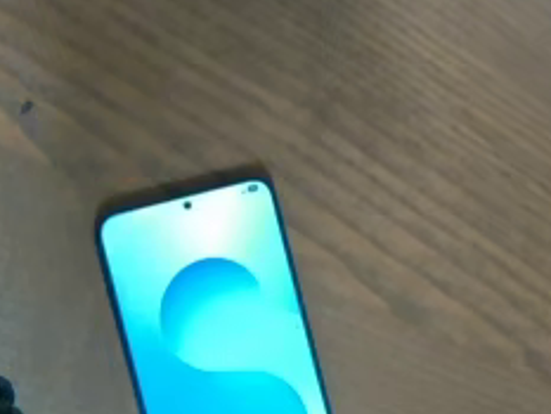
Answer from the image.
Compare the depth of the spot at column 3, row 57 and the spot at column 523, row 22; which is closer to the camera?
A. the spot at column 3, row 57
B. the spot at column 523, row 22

A. the spot at column 3, row 57

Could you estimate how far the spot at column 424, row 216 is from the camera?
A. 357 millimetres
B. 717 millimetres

A. 357 millimetres

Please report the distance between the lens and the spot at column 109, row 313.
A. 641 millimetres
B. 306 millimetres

B. 306 millimetres

